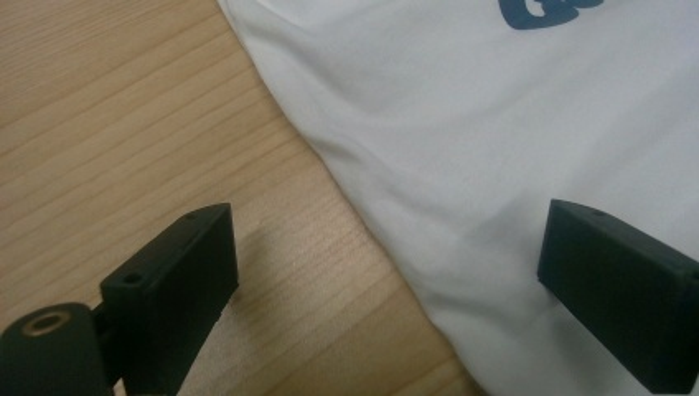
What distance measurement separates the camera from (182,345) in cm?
6.8

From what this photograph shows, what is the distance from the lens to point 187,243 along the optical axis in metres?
0.071

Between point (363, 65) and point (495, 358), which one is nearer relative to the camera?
point (495, 358)

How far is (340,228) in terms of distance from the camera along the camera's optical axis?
10.9cm

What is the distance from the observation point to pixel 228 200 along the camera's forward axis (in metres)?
0.113

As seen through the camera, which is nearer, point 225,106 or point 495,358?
point 495,358

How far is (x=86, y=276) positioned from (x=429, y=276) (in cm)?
10.2

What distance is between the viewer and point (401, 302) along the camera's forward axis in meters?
0.101

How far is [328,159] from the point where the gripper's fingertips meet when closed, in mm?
26

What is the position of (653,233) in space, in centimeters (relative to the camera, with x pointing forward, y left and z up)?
(10.2, -8.7, -1.0)

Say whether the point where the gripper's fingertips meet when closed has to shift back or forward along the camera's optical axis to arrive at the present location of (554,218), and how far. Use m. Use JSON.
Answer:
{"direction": "back", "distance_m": 0.031}

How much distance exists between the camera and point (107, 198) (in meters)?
0.115

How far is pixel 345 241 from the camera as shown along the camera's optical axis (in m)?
0.107

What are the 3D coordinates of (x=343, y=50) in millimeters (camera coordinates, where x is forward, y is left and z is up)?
(130, 2, 54)

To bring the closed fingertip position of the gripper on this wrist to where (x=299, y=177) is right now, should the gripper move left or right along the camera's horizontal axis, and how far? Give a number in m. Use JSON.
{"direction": "left", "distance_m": 0.026}

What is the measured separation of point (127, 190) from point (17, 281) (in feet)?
0.132

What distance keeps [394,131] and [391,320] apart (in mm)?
59

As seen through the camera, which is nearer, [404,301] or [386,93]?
[404,301]

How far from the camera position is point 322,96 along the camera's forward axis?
0.124 m

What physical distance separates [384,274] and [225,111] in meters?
0.077

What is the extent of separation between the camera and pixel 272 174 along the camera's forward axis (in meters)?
0.115

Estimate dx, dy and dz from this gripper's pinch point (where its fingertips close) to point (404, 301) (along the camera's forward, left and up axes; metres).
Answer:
(-0.012, -0.006, -0.022)

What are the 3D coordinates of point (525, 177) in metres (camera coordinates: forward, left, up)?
(0.110, -0.054, 0.006)

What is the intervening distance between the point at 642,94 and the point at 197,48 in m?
0.157

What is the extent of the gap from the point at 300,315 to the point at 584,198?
0.091 meters
